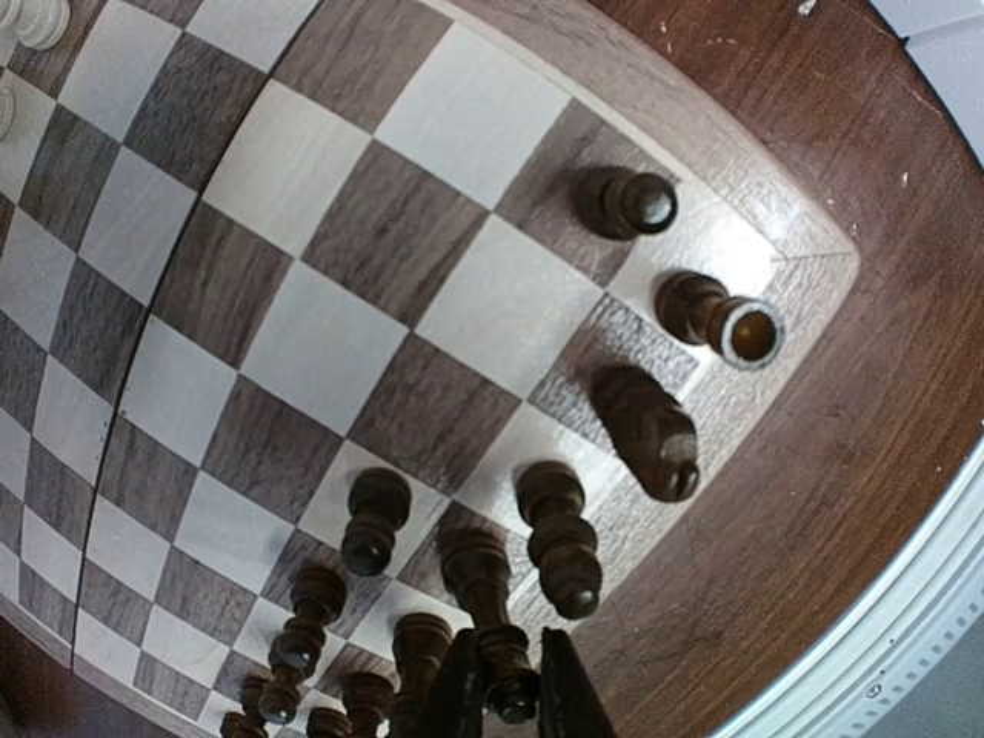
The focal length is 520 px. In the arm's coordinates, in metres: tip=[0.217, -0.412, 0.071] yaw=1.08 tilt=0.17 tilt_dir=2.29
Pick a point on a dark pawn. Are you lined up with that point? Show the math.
Dark pawn: pixel (380, 492)
Going straight down, the gripper lands at: (511, 652)
Gap right in the image ≈ -0.028 m
Gap up in the image ≈ 0.023 m
Image right, in the arm's axes = (cos(yaw), sin(yaw)) = (cos(1.08), sin(1.08)) = (0.471, 0.882)
Image up, in the arm's axes = (-sin(yaw), cos(yaw)) = (-0.882, 0.471)
Move = gap right × image right + gap up × image up = -0.028 × (0.471, 0.882) + 0.023 × (-0.882, 0.471) = (-0.033, -0.014) m
Goal = tip + move = (0.217, -0.412) + (-0.033, -0.014) = (0.184, -0.426) m
Length of the move = √((-0.033)² + (-0.014)²) = 0.036 m
Lined up (within 0.02 m)? 0.036 ≥ 0.02, so no
